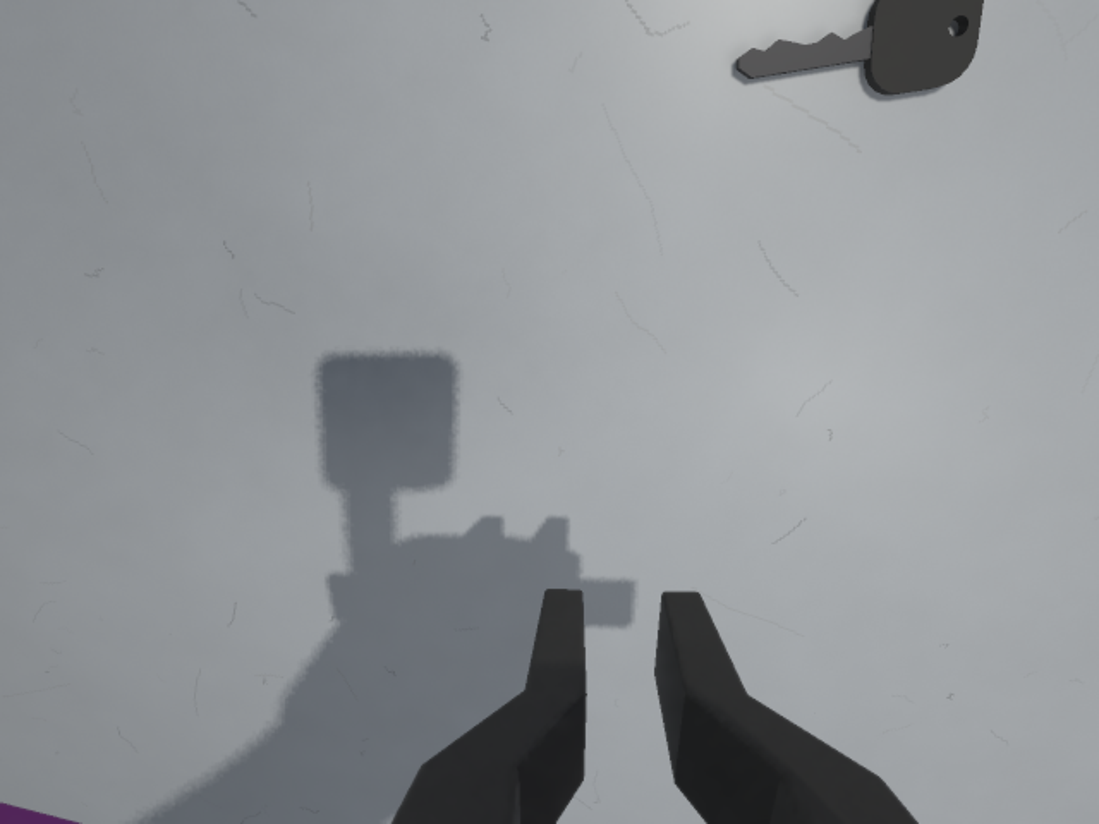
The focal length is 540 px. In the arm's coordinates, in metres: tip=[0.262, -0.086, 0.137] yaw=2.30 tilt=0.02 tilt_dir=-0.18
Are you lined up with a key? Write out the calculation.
Key: at (886, 47)
Where the gripper would land: (602, 447)
Error right in the image ~ 0.059 m
Error up in the image ~ 0.102 m
Image right, in the arm's axes = (cos(yaw), sin(yaw)) = (cos(2.30), sin(2.30)) = (-0.666, 0.746)
Image up, in the arm's axes = (-sin(yaw), cos(yaw)) = (-0.746, -0.666)
Move = error right * image right + error up * image up = 0.059 * (-0.666, 0.746) + 0.102 * (-0.746, -0.666) = (-0.115, -0.024) m
New position = tip + move = (0.262, -0.086) + (-0.115, -0.024) = (0.147, -0.110) m
Distance to move = sqrt((-0.115)**2 + (-0.024)**2) = 0.117 m
Lined up (within 0.02 m)? 0.117 >= 0.02, so no
